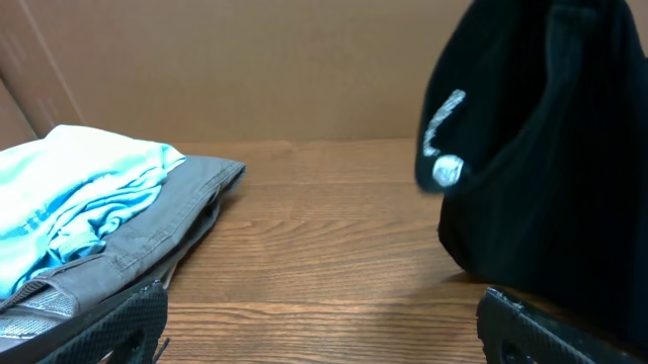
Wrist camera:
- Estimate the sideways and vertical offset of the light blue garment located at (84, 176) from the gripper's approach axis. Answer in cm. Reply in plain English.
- To line the gripper up with the light blue garment located at (84, 176) in its own frame, it should move 22.9 cm left and 5.8 cm down.
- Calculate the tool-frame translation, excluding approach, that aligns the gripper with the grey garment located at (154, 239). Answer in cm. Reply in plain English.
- To center the grey garment located at (154, 239) on the tool axis, the gripper moves 15.0 cm left and 9.8 cm down.
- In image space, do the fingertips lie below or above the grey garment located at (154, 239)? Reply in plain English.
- In the 2D image, the fingertips are below the grey garment located at (154, 239).
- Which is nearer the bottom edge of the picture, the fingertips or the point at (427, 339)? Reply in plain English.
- The point at (427, 339) is nearer the bottom of the picture than the fingertips.
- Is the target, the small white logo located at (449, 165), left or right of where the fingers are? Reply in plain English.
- Horizontally, the small white logo located at (449, 165) is offset from the gripper to the right.
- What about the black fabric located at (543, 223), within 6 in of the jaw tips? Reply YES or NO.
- NO
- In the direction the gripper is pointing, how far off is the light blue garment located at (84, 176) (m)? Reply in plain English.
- The forward distance from the fingertips along the tool axis to the light blue garment located at (84, 176) is 0.209 m.
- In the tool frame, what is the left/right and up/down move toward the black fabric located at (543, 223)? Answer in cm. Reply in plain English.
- The in-plane displacement from the gripper axis to the black fabric located at (543, 223) amounts to 16.1 cm right and 6.1 cm down.
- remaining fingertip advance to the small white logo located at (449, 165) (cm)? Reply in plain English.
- In the gripper's forward direction, the gap from the tips to the small white logo located at (449, 165) measures 8.1 cm.
